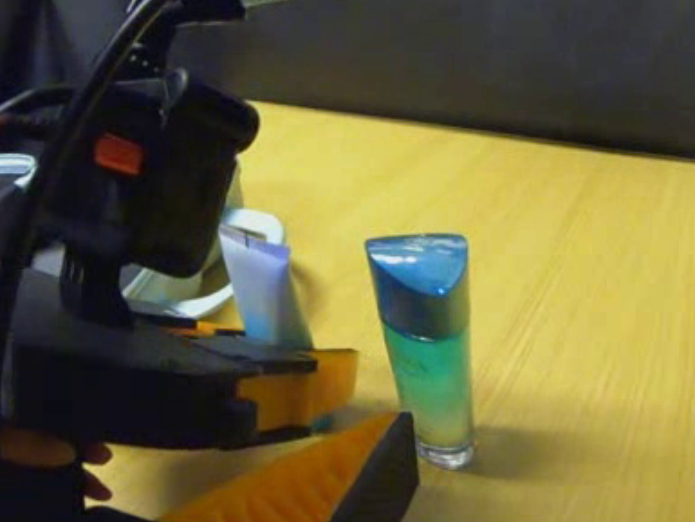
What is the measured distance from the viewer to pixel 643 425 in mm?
277

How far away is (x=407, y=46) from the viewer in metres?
0.669

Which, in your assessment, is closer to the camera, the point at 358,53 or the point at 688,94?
the point at 688,94

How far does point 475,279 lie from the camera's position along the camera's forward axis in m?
0.430

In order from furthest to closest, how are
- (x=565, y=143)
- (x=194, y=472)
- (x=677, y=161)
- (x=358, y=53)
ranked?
(x=358, y=53) → (x=565, y=143) → (x=677, y=161) → (x=194, y=472)

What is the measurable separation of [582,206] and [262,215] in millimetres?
289

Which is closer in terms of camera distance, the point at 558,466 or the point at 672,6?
the point at 558,466

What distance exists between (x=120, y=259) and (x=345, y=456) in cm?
10.0

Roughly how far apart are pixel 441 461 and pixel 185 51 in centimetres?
85.2

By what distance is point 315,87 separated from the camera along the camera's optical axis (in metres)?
0.786

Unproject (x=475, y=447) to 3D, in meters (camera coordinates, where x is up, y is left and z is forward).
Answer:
(-0.113, -0.060, 0.287)

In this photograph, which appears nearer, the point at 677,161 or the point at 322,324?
the point at 322,324

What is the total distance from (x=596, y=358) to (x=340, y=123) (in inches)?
21.27

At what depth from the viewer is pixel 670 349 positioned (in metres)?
0.324

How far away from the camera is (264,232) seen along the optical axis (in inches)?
17.08

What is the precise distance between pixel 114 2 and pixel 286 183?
2.117ft

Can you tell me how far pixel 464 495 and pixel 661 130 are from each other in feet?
1.690

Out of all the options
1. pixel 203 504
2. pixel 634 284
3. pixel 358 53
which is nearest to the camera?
pixel 203 504

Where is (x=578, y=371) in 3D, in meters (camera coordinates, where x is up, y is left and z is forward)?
(-0.080, -0.136, 0.327)

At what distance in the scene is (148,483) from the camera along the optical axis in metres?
0.298

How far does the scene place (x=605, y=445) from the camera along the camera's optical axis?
272 mm

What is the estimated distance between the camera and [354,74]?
737 mm

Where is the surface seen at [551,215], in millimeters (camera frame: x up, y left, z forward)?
(45, -184, 494)
